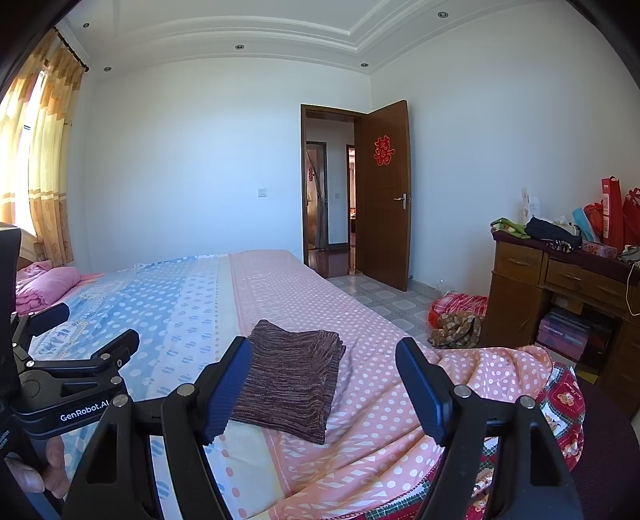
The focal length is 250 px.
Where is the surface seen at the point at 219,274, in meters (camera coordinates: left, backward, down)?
(0.486, -1.087, -0.010)

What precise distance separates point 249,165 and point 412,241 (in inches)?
72.32

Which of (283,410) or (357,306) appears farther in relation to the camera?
(357,306)

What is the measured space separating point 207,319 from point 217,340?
13.4 cm

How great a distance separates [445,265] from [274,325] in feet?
6.187

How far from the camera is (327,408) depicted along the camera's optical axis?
0.361 meters

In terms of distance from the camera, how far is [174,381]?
39.0 cm

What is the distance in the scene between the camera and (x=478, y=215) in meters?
1.644

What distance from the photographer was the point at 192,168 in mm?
2020

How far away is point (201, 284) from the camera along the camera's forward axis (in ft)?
3.104

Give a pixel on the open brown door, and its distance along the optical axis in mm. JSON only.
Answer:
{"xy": [383, 151], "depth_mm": 2375}

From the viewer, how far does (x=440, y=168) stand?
74.82 inches

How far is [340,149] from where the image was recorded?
408.5 centimetres

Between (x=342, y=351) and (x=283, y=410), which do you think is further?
(x=342, y=351)

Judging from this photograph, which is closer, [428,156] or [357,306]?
[357,306]

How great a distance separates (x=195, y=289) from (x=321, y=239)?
3516mm

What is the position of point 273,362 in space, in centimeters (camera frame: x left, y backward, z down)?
(10.1, -47.7, 17.5)

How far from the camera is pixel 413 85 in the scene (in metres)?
1.892
